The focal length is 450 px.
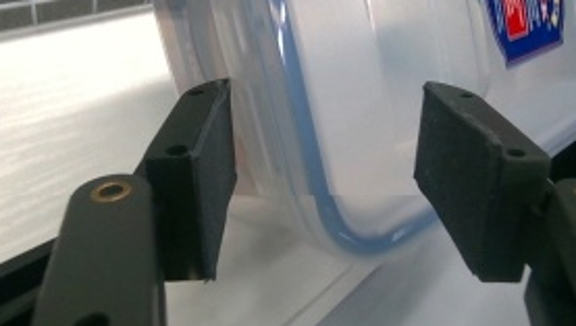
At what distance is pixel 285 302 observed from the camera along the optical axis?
13.58 inches

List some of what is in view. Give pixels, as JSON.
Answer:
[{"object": "container", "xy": [398, 36]}]

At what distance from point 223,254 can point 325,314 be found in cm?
8.9

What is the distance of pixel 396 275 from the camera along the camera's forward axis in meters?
0.41

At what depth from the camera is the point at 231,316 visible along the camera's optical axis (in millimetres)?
326

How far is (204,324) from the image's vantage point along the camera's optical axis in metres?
0.32

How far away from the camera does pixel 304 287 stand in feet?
1.17

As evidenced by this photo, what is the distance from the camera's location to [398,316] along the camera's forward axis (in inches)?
15.07

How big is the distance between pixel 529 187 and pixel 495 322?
38.9 cm

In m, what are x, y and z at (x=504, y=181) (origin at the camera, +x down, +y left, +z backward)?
(0.003, -0.037, -0.077)

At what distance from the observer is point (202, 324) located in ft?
1.04

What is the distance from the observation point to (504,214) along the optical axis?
8.0cm

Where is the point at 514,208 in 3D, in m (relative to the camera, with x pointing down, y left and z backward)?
(0.008, -0.040, -0.079)
